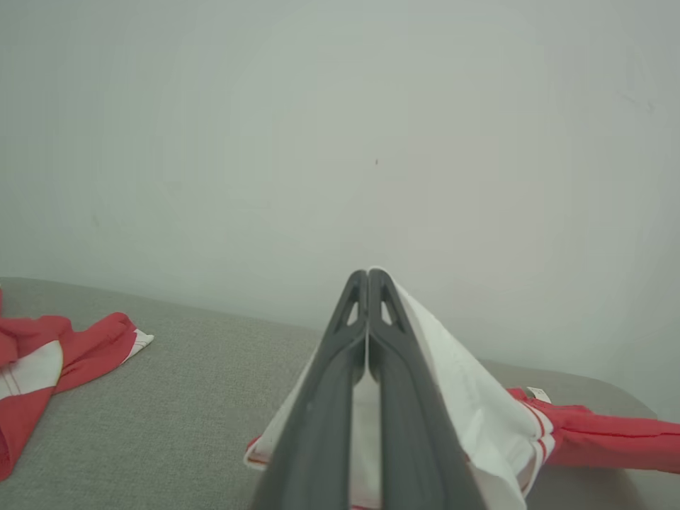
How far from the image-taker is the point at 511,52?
506 mm

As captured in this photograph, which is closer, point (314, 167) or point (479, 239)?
point (314, 167)

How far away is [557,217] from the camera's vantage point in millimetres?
607

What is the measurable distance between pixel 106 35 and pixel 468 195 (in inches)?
22.89

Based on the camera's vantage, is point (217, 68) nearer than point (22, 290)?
No

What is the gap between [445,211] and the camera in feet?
1.916

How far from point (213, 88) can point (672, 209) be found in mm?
858

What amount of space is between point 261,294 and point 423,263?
0.951 ft

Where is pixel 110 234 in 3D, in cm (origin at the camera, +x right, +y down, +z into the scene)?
(-35.8, -3.2, 55.7)

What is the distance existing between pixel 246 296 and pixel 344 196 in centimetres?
24.2

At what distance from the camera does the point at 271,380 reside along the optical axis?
1.166 ft

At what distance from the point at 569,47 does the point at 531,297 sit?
1.455 ft

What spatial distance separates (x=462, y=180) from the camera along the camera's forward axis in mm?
569

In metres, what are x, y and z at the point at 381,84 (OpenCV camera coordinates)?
(0.063, -0.257, 0.509)

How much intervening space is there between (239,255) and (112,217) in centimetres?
19.7

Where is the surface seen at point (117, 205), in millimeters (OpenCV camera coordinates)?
(-339, -76, 542)

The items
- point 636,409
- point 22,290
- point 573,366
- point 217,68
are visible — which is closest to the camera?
point 22,290

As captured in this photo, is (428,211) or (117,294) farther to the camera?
(428,211)

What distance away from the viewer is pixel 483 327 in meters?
0.677

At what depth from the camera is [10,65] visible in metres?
0.466

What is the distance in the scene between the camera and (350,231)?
58.4 cm

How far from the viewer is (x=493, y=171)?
56.7 centimetres

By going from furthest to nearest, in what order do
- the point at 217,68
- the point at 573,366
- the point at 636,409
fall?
1. the point at 573,366
2. the point at 636,409
3. the point at 217,68
